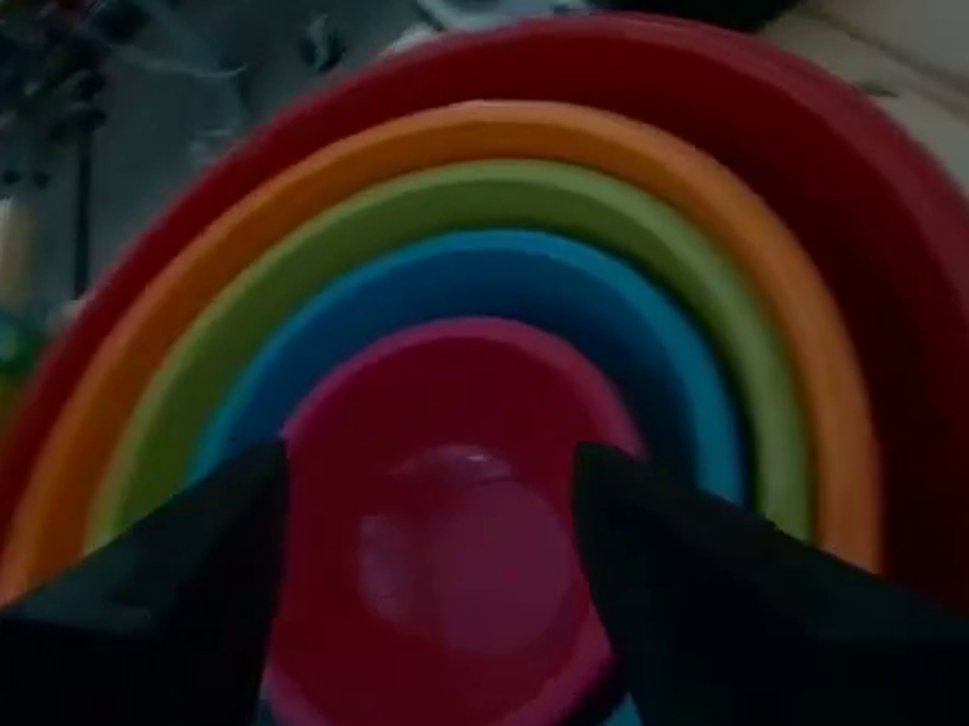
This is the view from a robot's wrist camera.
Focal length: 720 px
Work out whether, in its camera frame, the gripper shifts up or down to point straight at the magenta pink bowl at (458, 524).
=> Looks like down.
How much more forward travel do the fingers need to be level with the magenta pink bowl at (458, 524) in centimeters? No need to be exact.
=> 7 centimetres in the pointing direction.
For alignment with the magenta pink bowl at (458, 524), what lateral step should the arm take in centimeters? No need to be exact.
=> Just about 1 centimetre to the right.
